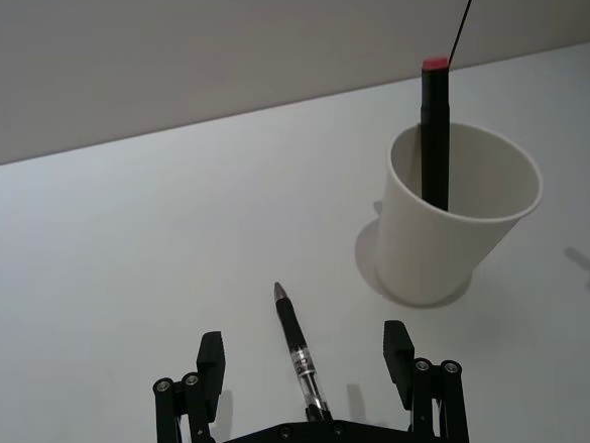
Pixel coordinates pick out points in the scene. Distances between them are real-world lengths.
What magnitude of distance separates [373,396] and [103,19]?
34.5cm

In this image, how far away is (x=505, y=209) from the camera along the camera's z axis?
0.247 m

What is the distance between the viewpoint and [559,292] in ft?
1.024

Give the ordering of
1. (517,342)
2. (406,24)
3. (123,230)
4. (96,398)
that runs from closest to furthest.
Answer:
(96,398)
(517,342)
(123,230)
(406,24)

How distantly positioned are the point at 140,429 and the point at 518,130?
1.504ft

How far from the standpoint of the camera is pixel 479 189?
26.5 cm

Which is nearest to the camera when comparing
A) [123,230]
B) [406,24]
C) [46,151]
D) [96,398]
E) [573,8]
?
[96,398]

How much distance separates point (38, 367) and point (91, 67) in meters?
0.241

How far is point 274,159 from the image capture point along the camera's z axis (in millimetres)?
381

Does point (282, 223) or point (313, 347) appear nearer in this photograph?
point (313, 347)

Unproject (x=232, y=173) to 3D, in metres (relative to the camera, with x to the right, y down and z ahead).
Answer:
(-0.058, -0.045, 0.365)

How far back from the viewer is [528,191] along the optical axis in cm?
22.7

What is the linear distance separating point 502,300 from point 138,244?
0.921 feet

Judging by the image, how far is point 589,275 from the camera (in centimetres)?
32.6

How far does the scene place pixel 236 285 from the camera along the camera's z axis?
0.961 feet

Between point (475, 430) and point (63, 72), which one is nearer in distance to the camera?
point (475, 430)

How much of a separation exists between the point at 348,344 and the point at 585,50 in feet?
1.952

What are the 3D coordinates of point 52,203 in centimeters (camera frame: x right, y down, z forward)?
(-20.3, -1.5, 32.6)

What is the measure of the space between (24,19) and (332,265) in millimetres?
299

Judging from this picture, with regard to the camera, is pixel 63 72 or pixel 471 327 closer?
pixel 471 327

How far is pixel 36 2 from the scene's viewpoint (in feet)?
0.932

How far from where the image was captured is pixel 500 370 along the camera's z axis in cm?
26.7

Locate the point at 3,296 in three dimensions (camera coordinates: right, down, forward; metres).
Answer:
(-0.203, 0.052, 0.272)
